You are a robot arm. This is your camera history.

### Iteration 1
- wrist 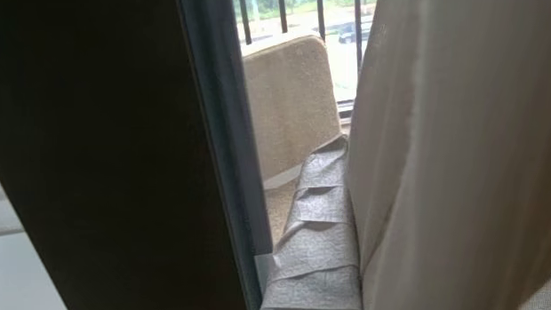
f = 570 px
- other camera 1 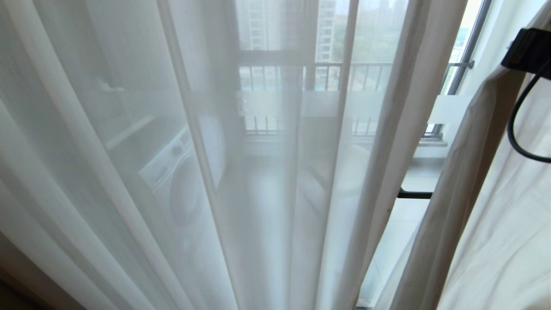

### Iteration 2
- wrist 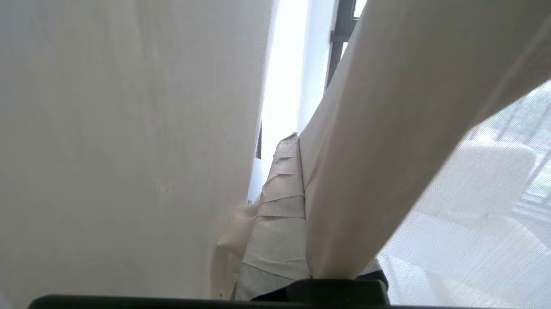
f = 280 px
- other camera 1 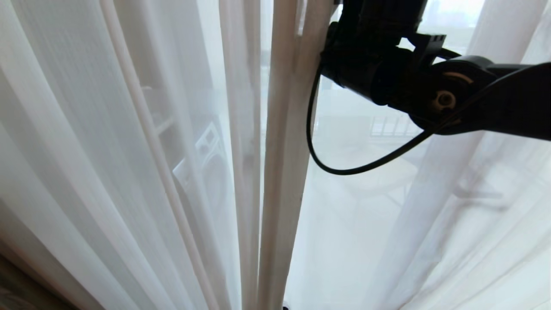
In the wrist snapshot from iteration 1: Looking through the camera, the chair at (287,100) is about 60.6 in away.
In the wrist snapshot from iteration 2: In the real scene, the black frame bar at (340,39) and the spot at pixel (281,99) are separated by 17.3 in, point to point.
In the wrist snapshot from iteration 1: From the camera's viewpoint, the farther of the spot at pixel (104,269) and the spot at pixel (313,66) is the spot at pixel (313,66).
